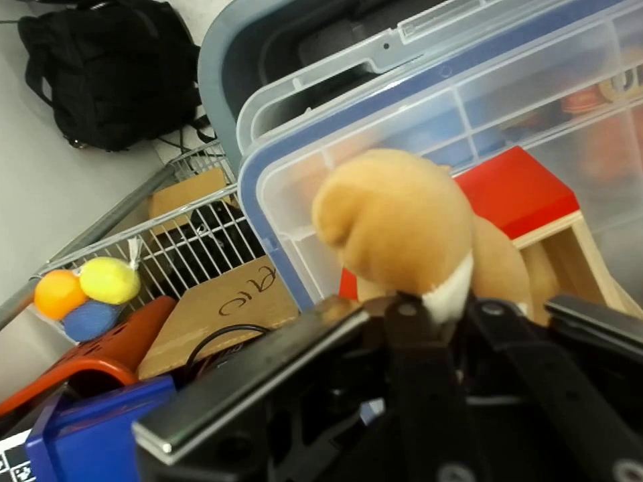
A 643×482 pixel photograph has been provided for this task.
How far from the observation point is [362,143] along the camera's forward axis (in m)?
0.296

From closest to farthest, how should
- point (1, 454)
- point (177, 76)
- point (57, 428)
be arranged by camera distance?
point (57, 428)
point (1, 454)
point (177, 76)

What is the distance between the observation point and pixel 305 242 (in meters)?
0.325

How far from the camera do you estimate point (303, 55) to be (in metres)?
0.586

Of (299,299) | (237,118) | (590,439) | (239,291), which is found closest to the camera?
(590,439)

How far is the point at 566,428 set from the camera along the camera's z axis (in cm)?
8.1

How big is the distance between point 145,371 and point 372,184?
1.654ft

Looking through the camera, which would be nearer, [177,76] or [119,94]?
[119,94]

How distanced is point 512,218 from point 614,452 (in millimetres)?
152

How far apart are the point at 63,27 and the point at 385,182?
39.37 inches

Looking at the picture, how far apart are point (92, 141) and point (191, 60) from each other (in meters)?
0.332

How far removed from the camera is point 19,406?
59.0cm

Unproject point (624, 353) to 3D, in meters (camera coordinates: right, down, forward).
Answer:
(0.068, 0.025, 0.108)

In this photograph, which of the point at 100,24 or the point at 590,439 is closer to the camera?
the point at 590,439

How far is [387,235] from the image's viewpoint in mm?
143

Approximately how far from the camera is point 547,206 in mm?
206

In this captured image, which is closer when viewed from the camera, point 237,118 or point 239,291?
point 237,118

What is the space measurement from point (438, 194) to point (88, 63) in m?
0.989

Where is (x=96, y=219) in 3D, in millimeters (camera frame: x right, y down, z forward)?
(-468, -45, 1042)

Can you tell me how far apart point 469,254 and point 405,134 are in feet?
0.544

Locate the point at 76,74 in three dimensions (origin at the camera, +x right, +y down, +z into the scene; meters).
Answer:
(-0.466, -0.317, 0.954)

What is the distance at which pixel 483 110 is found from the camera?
285 millimetres

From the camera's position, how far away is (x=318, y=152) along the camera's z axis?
0.301 metres
